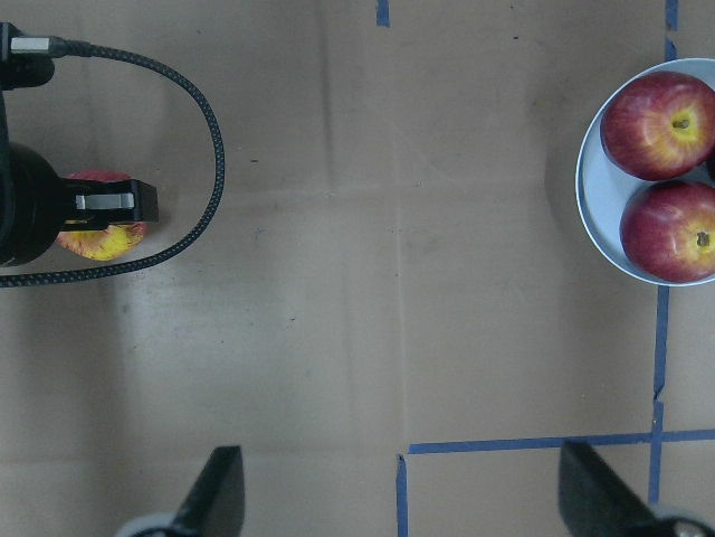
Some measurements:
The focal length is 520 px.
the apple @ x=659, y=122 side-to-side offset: Right: 7.8 in
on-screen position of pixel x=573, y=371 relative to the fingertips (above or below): Above
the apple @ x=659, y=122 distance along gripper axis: 8.8 in
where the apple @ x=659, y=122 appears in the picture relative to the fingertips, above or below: Above
